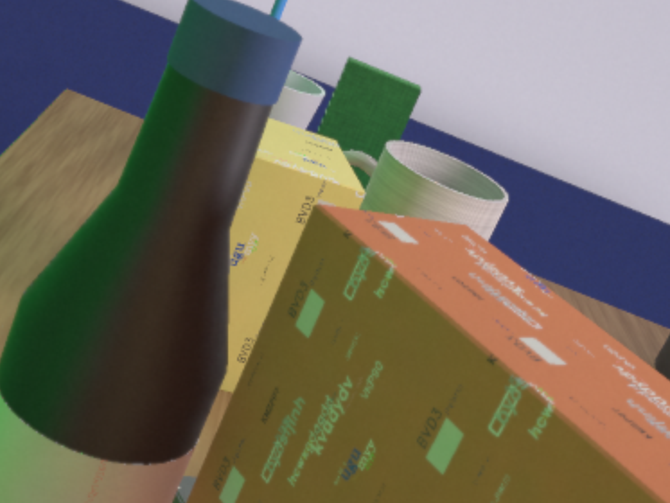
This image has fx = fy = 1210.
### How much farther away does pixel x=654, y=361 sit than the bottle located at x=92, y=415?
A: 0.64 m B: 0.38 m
A

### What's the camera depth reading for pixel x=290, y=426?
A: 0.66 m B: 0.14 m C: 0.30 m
C

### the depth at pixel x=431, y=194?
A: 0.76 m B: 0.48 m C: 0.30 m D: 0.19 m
A

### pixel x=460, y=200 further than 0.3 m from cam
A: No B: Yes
B

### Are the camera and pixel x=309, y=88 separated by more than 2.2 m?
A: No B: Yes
A

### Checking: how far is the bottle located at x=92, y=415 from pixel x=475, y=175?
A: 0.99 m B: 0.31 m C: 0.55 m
C

